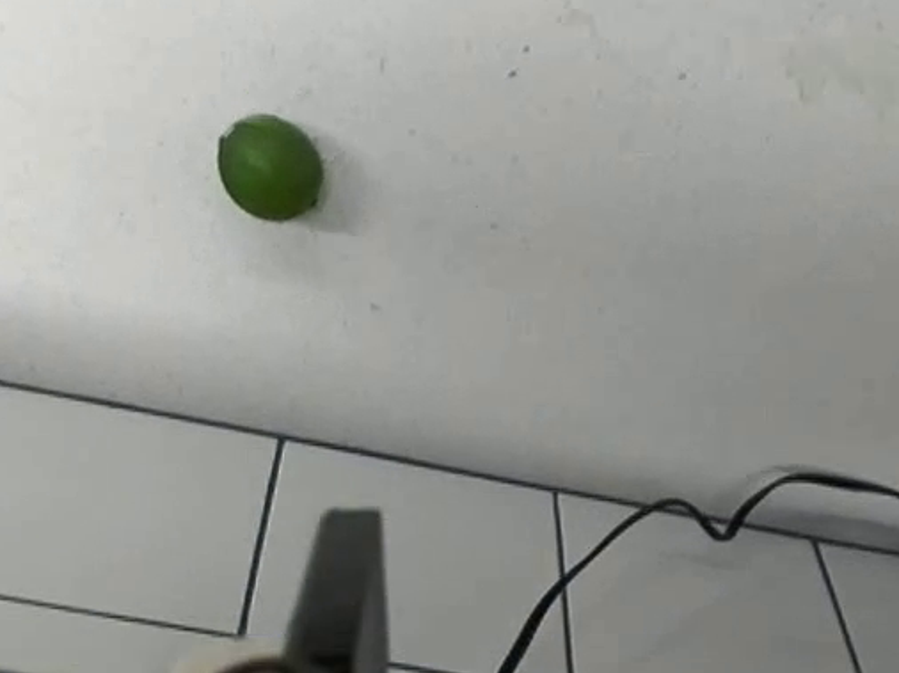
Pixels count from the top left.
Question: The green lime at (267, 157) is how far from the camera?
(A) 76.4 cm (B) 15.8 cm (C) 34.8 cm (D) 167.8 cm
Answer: (A) 76.4 cm

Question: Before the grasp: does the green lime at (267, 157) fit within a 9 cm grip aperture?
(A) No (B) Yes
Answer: (B) Yes

